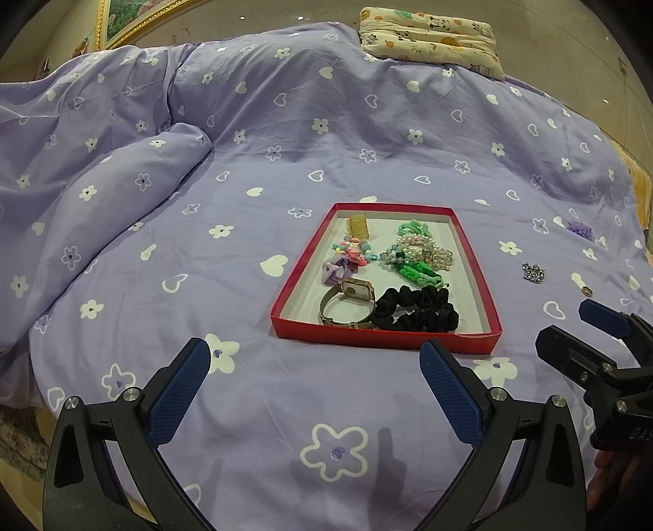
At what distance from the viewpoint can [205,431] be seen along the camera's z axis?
0.154 meters

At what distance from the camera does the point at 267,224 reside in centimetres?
41.5

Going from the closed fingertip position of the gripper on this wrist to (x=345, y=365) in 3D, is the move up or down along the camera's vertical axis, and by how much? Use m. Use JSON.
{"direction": "down", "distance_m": 0.043}

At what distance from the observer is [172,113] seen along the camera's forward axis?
2.080ft

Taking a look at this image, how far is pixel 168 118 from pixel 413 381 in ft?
3.112

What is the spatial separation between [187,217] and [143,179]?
0.172 meters

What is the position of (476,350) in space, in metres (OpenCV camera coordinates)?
(0.141, 0.071, 0.178)

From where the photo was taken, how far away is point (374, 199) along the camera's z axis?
1.608ft

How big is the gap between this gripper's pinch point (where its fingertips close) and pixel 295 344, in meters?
0.097

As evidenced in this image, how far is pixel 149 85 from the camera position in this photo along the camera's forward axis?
21.12 inches

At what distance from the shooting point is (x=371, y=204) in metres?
0.427

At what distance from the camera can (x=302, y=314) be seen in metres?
0.257

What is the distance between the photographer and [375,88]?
0.502 m

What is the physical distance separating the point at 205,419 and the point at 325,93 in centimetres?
67.6

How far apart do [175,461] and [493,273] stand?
15.91 inches

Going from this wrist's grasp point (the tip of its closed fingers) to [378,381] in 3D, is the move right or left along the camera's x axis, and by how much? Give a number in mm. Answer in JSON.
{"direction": "right", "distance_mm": 48}

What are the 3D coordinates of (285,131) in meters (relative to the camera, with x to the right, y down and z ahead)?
(-0.075, -0.354, 0.578)

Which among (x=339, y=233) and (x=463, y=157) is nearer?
(x=339, y=233)

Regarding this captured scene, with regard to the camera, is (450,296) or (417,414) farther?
(450,296)

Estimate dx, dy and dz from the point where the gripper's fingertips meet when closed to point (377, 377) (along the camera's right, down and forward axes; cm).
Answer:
(4.8, 4.8, 4.5)

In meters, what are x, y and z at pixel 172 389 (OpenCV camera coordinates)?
(-0.050, 0.043, 0.071)

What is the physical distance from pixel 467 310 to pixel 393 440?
16.4 centimetres

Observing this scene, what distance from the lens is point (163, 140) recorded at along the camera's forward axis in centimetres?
52.6

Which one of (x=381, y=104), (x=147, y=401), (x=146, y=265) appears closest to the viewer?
(x=147, y=401)

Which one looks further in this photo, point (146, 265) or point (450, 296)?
point (146, 265)

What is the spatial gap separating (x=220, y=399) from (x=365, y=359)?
124 mm

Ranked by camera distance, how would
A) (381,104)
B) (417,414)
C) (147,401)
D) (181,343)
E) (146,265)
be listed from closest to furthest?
(147,401), (417,414), (181,343), (146,265), (381,104)
